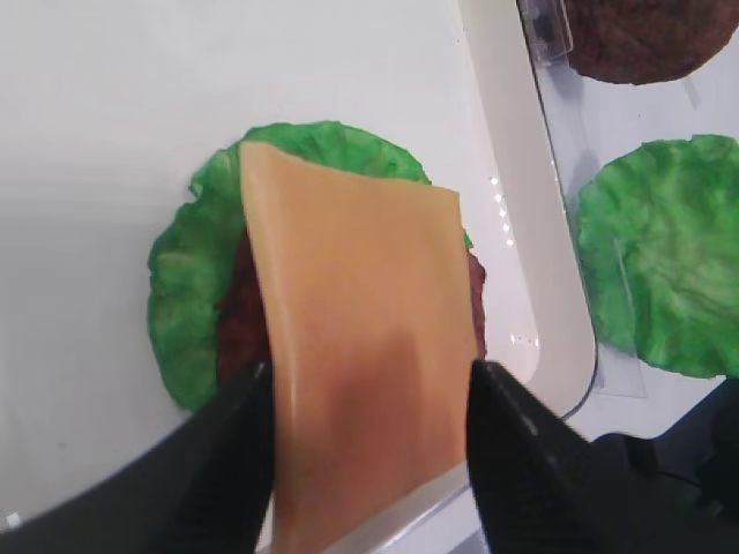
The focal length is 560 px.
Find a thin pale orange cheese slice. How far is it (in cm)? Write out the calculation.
Location: (360, 256)
Endpoints: (351, 175), (379, 511)
Span in pixels = √((379 - 351)² + (511 - 175)²) = 337 px
True span ≈ 7.7 cm
Depth = focal length · true span / span in pixels = 560 · 7.7 / 337 = 12.8 cm
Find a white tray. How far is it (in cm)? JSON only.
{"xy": [121, 92], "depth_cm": 17.1}
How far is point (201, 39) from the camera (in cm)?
18.6
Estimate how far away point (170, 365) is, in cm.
15.4
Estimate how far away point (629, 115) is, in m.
0.334
